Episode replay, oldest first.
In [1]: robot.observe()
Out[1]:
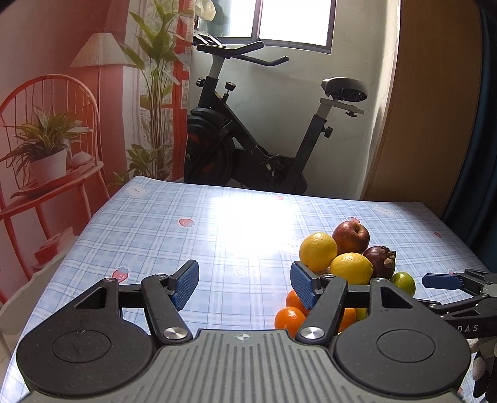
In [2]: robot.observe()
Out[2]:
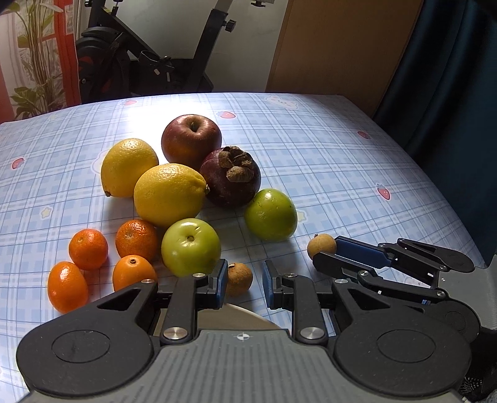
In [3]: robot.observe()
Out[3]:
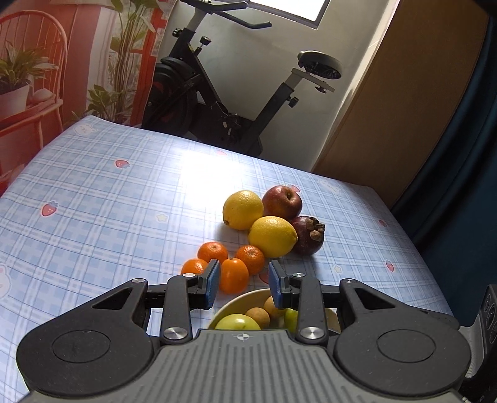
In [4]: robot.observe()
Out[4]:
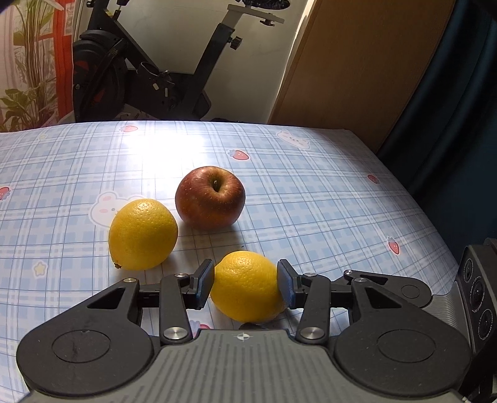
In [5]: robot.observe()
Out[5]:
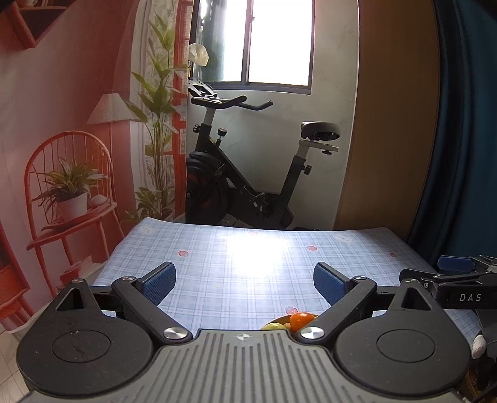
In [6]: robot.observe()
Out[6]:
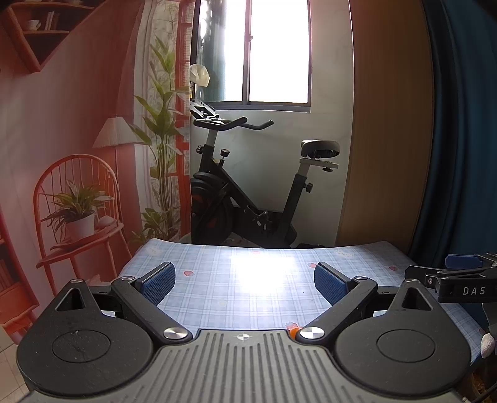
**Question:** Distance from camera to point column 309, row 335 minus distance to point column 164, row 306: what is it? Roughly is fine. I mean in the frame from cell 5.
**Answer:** About -14 inches

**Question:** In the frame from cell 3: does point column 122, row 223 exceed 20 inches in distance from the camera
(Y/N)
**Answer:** N

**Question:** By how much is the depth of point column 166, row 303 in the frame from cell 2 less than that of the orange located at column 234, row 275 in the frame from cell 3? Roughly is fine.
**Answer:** 6 inches

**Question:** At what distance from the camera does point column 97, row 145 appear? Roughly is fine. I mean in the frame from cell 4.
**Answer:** About 11 inches

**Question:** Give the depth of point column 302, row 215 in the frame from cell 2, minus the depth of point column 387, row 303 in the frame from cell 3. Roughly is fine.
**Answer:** 7 inches

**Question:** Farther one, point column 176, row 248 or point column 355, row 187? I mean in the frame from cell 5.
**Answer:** Point column 355, row 187

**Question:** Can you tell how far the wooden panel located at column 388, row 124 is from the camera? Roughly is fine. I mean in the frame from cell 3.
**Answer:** About 23 inches

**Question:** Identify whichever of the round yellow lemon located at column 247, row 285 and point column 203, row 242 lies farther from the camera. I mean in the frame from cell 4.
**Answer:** Point column 203, row 242

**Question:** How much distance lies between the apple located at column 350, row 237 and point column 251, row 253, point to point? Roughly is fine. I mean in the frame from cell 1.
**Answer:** About 6 inches

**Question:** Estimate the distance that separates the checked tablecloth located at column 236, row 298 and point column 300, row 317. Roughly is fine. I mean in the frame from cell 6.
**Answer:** About 6 inches

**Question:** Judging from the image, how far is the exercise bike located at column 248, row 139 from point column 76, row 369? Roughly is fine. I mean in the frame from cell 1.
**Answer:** About 45 inches

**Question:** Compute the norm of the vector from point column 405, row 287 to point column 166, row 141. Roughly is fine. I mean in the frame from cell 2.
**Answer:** About 10 inches

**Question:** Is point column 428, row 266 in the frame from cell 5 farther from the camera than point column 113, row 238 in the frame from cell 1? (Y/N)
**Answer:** Y

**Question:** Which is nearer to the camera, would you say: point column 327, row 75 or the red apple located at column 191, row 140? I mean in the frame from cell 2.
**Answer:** The red apple located at column 191, row 140

